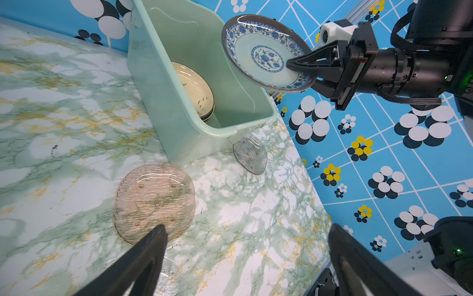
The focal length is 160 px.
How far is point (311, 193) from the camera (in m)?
0.71
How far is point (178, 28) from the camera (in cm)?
45.8
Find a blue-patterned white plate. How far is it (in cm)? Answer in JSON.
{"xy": [260, 43], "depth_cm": 26.4}
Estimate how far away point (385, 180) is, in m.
0.62
